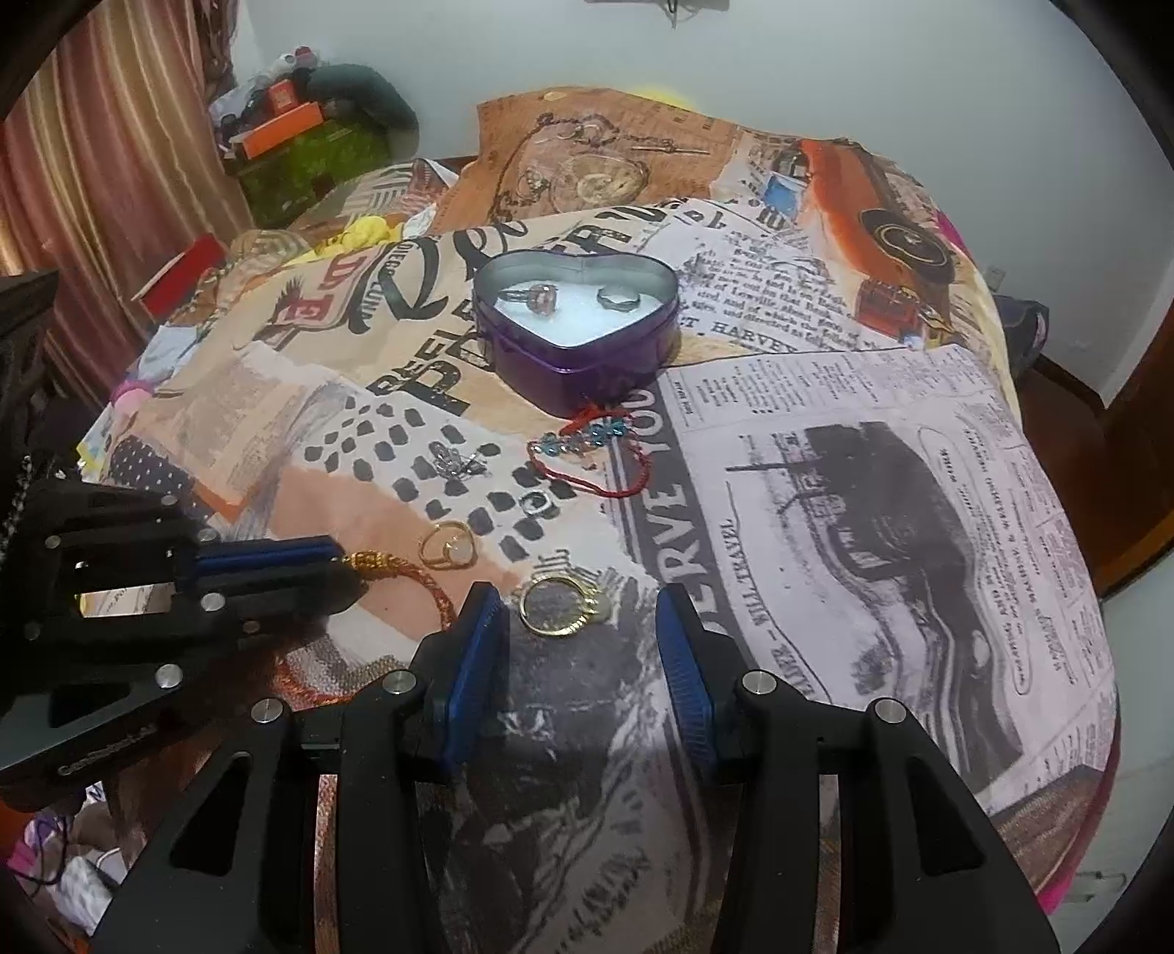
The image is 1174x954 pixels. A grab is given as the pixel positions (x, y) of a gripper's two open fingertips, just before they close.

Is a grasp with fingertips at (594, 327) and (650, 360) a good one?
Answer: Yes

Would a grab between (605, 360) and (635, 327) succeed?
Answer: No

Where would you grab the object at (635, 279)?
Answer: [[597, 324], [674, 347]]

